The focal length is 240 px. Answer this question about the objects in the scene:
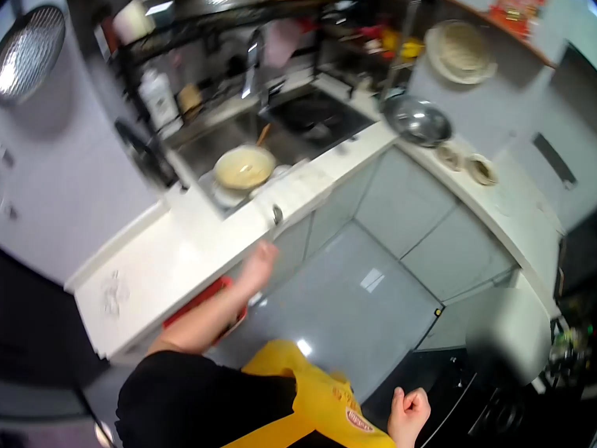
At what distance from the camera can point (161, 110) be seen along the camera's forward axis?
23.45 inches

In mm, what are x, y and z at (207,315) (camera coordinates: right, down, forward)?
(-162, 161, 385)

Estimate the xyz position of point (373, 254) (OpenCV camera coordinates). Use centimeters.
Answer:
(49.0, 20.1, 152.4)

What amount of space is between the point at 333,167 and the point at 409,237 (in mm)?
795

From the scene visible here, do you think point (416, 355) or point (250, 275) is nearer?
point (250, 275)

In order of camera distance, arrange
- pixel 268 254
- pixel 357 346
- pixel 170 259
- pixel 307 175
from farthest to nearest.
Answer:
pixel 357 346
pixel 307 175
pixel 170 259
pixel 268 254

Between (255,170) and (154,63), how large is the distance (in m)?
0.531

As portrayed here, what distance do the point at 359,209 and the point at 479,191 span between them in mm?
787

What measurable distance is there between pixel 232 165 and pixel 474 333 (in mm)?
1220

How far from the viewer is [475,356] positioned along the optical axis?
0.670m

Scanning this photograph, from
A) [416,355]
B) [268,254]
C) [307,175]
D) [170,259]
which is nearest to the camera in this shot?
[268,254]

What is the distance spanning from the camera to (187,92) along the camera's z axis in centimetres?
65.2

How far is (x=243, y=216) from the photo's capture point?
0.691m

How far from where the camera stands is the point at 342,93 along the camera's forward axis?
1.014m

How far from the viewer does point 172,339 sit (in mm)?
329

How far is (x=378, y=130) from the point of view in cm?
90.6

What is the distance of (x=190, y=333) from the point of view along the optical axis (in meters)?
0.346

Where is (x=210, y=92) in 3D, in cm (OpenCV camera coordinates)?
(-33.1, -49.7, 77.1)

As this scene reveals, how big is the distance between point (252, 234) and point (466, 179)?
89.1 centimetres

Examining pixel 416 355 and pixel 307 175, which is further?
pixel 416 355

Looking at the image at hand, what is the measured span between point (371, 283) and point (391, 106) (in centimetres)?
106.7

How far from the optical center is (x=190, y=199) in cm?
70.6
